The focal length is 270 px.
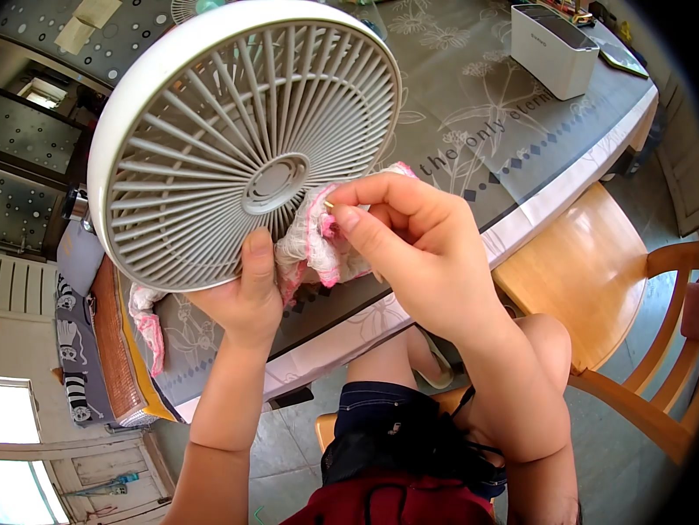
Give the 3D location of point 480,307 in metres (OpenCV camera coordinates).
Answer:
(0.071, 0.023, 0.130)

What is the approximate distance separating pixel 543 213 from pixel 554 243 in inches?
15.08

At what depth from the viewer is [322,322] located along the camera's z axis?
275 mm

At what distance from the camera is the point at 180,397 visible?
12.83 inches

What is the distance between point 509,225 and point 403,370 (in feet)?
1.306

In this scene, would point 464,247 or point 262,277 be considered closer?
point 464,247

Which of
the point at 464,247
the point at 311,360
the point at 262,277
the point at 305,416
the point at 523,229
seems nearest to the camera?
the point at 464,247

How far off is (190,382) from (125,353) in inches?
48.09

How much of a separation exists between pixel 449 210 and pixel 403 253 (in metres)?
0.033

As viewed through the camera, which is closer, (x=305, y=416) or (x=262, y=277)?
(x=262, y=277)

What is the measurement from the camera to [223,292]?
0.169 meters

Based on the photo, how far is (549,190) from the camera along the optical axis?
0.698 feet

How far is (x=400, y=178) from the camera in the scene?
141 millimetres

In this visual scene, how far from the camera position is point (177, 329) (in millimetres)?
347

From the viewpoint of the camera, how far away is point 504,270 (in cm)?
52.2

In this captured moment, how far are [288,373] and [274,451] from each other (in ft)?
3.846

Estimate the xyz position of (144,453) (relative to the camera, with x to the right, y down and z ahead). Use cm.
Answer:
(-169.3, 164.3, 132.7)

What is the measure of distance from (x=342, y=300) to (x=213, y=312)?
0.135 meters

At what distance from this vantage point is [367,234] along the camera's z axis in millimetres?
143

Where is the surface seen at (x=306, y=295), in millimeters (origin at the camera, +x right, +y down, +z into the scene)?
(-45, 35, 282)

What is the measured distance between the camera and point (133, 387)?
957 millimetres

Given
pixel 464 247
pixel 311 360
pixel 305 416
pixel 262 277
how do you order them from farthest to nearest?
pixel 305 416, pixel 311 360, pixel 262 277, pixel 464 247
